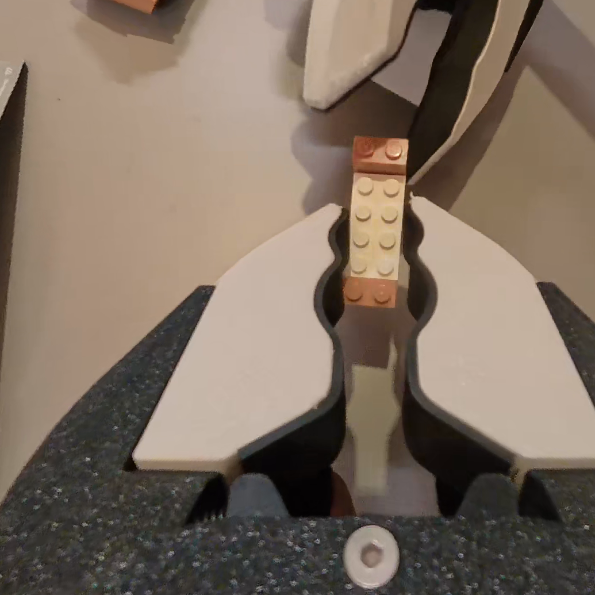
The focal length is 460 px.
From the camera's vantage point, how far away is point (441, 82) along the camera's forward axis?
0.461ft

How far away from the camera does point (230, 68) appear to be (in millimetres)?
217

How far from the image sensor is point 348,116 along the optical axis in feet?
0.686

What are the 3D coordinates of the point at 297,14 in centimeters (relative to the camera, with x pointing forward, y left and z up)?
(21.9, -0.1, 14.4)

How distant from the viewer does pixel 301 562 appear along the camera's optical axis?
2.12 inches

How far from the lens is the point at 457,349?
7.8 cm

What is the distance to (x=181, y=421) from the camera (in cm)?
7.5

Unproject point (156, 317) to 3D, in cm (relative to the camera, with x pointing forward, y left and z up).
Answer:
(20.1, 5.4, -0.5)

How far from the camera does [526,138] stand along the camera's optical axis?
0.201 m

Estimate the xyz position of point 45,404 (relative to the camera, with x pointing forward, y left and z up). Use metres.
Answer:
(0.199, 0.090, -0.036)

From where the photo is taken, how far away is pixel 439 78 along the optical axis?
14.1 cm

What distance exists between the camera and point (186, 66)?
8.59 inches
